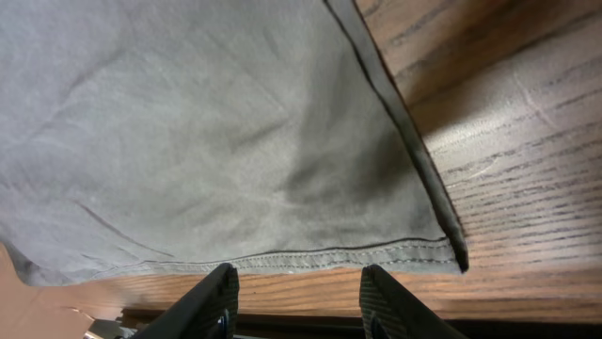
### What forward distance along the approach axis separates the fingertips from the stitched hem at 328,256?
5.3 centimetres.

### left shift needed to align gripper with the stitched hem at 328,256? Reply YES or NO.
NO.

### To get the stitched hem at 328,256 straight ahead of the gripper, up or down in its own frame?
Down.

